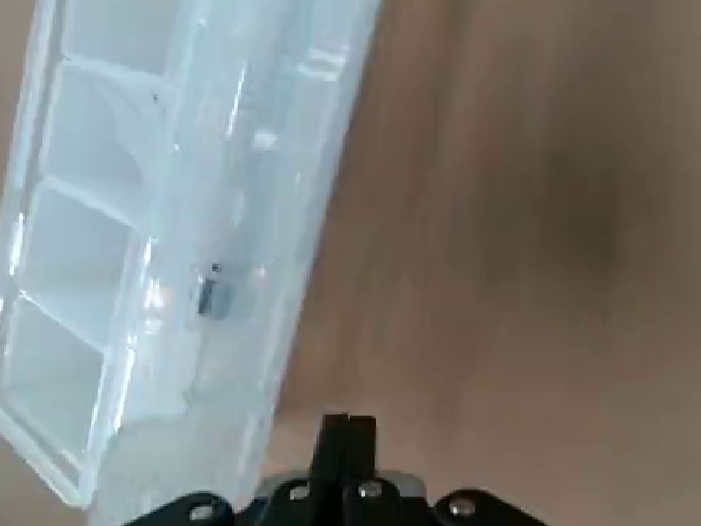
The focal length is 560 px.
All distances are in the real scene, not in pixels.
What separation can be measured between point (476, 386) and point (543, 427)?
3.1 centimetres

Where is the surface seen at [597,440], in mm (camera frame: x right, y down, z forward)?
(94, 67, 208)

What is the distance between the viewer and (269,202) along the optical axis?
0.21m

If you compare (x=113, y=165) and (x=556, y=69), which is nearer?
(x=556, y=69)

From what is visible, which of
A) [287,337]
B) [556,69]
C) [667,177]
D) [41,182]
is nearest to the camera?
[667,177]

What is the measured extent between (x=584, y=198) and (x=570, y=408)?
0.268 feet

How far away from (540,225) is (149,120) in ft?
0.54

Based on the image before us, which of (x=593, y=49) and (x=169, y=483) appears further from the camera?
(x=169, y=483)

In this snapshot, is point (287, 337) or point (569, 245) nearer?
point (569, 245)

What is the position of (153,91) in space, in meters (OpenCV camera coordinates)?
(-0.080, -0.070, 0.230)

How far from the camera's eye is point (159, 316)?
0.21 metres

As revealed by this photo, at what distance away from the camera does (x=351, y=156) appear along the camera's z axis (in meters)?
0.27

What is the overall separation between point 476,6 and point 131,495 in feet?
0.80

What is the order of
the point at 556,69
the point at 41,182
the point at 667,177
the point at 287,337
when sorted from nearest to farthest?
the point at 667,177, the point at 556,69, the point at 287,337, the point at 41,182

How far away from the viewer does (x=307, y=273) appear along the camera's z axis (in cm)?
24.2

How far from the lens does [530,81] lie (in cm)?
21.9

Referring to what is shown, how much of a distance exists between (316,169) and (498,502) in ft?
0.49

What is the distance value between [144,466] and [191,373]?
0.04 m

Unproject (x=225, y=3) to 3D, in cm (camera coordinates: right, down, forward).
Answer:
(-4.3, -9.0, 19.2)

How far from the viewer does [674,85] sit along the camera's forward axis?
0.619 ft

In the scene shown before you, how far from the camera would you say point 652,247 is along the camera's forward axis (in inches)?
7.65

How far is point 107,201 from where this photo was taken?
25.4cm

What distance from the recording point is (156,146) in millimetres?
206
